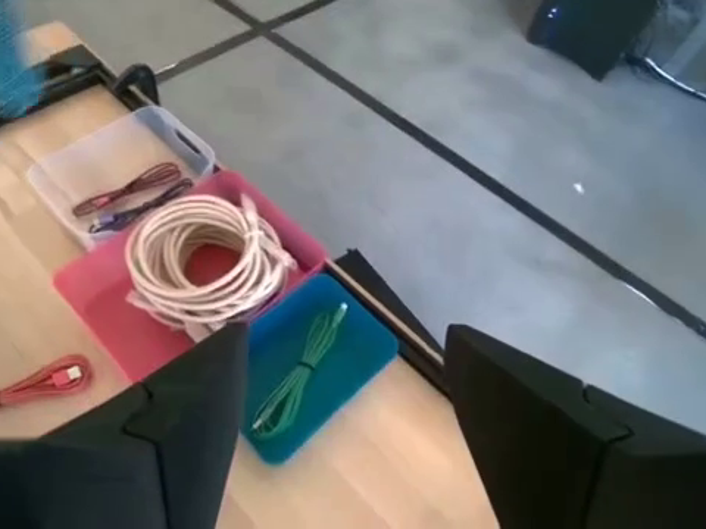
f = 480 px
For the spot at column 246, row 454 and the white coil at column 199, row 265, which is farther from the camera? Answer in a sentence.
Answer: The farther one is the white coil at column 199, row 265.
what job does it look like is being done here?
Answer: sorting cables into bins
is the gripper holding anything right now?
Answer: no, it's open and empty
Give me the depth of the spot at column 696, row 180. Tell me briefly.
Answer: Estimated at 2.2 meters.
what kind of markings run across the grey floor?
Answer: dark straight lines
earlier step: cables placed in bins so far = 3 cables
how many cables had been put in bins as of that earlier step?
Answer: 3 cables had been placed in bins by then.
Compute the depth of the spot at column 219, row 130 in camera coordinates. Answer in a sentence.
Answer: Its depth is about 1.9 meters.
